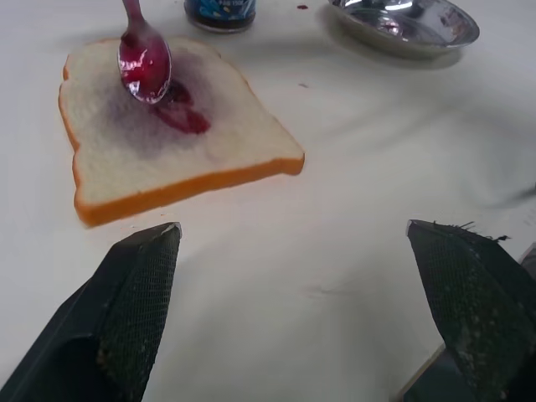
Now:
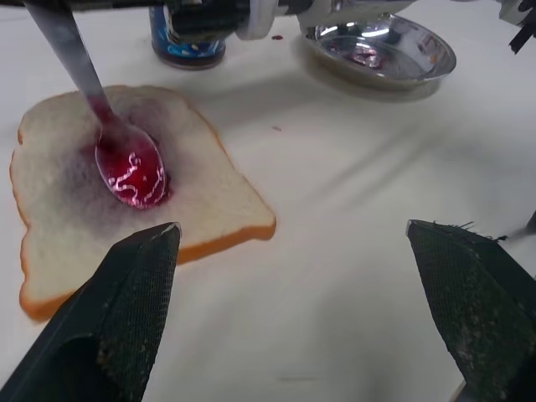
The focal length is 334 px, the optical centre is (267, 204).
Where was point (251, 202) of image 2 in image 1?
[282, 139]
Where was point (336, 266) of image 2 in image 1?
[360, 201]
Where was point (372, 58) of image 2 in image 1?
[394, 29]
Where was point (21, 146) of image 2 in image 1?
[67, 81]
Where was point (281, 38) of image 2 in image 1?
[306, 7]
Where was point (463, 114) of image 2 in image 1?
[484, 83]
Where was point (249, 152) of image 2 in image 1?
[277, 102]
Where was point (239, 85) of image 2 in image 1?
[266, 46]
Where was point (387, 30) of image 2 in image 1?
[410, 4]
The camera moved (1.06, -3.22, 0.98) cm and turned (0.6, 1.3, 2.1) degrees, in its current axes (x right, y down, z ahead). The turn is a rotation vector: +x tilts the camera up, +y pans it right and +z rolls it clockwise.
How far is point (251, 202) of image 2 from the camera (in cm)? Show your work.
Same point in image 1: (282, 139)
Lens distortion: small
Corrected for the turn = (282, 139) rotated by (-0.6, -1.3, -2.1) degrees = (272, 142)
Shift in y = 142 − 202 = -60 px
Pixels from centre = 142 − 204 = -62 px
Depth = (focal length × move down − pixels from centre × move ahead) ÷ shift = (334 × (-3.22) − (-62) × 0.98) ÷ (-60) = (-1075.48 − (-60.76)) ÷ (-60) = -1014.72 ÷ (-60) = 16.9 cm
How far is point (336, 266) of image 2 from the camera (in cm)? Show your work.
Same point in image 1: (360, 201)
Lens distortion: small
Corrected for the turn = (360, 201) rotated by (-0.6, -1.3, -2.1) degrees = (352, 201)
Shift in y = 201 − 266 = -65 px
Pixels from centre = 201 − 204 = -3 px
Depth = (focal length × move down − pixels from centre × move ahead) ÷ shift = (334 × (-3.22) − (-3) × 0.98) ÷ (-65) = (-1075.48 − (-2.94)) ÷ (-65) = -1072.54 ÷ (-65) = 16.5 cm
